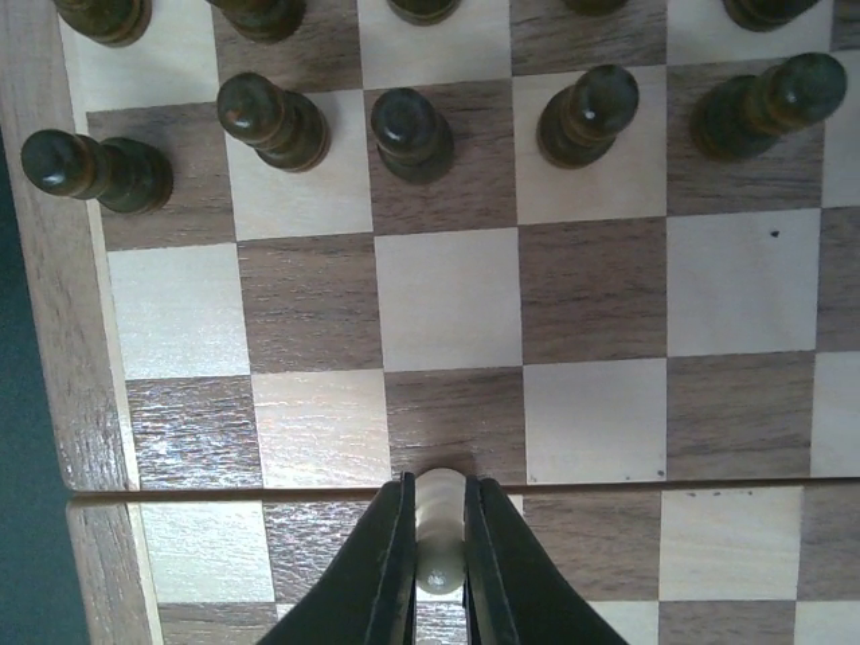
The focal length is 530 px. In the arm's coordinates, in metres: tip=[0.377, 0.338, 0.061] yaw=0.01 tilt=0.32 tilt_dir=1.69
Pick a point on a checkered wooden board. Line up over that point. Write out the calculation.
Checkered wooden board: at (640, 316)
Where the gripper would land: (443, 456)
Offset right in the image ≈ 0.042 m
Offset up in the image ≈ 0.033 m
Image right, in the arm's axes = (cos(yaw), sin(yaw)) = (cos(0.01), sin(0.01)) = (1.000, 0.010)
Image up, in the arm's axes = (-sin(yaw), cos(yaw)) = (-0.010, 1.000)
Move = offset right · image right + offset up · image up = 0.042 · (1.000, 0.010) + 0.033 · (-0.010, 1.000) = (0.042, 0.033) m
Target = tip + move = (0.377, 0.338) + (0.042, 0.033) = (0.419, 0.371) m
Distance to move = √(0.042² + 0.033²) = 0.053 m
Already lined up (within 0.02 m)? 0.053 ≥ 0.02, so no
